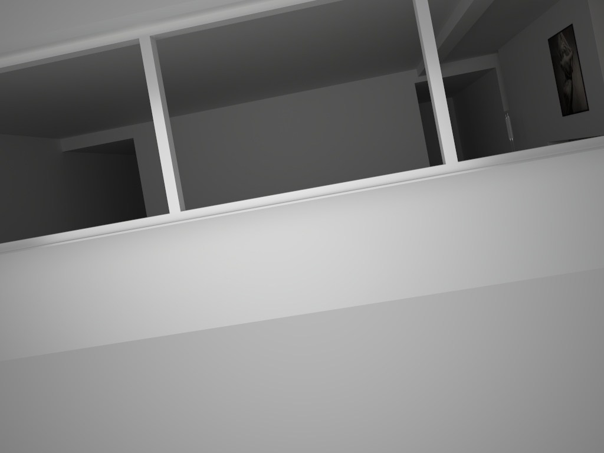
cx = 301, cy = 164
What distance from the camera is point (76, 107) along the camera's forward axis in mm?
7163

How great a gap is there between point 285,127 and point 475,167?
6.08 m

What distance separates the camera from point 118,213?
37.8ft

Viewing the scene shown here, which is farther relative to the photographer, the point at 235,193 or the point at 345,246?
the point at 235,193

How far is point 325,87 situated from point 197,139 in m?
2.50

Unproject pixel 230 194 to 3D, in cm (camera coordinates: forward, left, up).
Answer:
(944, 129, -55)

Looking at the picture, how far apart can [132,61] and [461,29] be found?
370cm

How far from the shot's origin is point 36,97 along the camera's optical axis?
618cm

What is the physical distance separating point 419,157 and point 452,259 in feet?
17.9

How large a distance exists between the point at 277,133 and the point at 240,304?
563 centimetres

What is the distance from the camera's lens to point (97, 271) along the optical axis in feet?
13.3

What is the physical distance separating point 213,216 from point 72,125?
5918 mm

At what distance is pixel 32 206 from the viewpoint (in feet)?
28.1

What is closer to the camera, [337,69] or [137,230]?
[137,230]

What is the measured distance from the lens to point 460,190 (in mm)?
3794

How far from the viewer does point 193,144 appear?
374 inches

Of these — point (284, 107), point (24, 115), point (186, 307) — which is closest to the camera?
point (186, 307)

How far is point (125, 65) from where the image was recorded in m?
5.47

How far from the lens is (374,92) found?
9.18 m

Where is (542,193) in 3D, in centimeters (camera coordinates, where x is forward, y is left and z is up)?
(374, -173, -21)

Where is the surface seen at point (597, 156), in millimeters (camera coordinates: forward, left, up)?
(3701, -2104, 58)

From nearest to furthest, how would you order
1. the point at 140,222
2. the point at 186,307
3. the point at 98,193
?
1. the point at 140,222
2. the point at 186,307
3. the point at 98,193

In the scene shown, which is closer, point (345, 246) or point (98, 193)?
point (345, 246)
